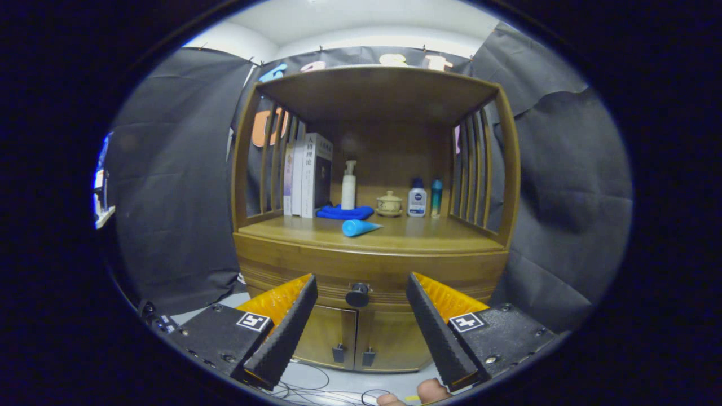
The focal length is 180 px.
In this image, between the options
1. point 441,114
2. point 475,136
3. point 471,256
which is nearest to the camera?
point 471,256

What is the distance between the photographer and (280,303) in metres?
0.090

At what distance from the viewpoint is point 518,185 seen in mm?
228

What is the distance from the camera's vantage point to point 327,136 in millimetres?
600

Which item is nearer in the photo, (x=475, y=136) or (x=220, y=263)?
(x=475, y=136)

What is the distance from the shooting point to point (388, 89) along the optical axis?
1.111ft

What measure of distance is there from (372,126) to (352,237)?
468 millimetres

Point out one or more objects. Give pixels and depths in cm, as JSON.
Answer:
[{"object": "countertop stand books", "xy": [307, 175], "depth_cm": 46.3}, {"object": "white pump bottle", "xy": [349, 186], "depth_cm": 57.0}, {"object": "folded blue cloth", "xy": [344, 212], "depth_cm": 49.3}, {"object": "wooden cabinet", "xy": [372, 265], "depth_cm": 26.9}, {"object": "small lidded ceramic pot", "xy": [389, 204], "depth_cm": 53.5}, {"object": "round black knob", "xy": [358, 295], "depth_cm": 23.3}]

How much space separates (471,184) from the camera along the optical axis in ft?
1.394

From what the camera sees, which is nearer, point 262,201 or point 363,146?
point 262,201

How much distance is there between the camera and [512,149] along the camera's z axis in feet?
0.751

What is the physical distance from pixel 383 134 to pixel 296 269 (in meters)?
0.542

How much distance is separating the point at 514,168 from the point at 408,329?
39.9 centimetres

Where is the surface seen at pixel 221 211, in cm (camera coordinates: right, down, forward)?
(-90.6, 4.1, 87.0)

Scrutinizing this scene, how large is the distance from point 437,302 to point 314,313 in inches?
11.30

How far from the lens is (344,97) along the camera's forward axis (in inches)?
15.34

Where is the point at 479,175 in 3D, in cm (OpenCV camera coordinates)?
(27.5, -8.4, 37.1)

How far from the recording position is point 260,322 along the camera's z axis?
0.197ft
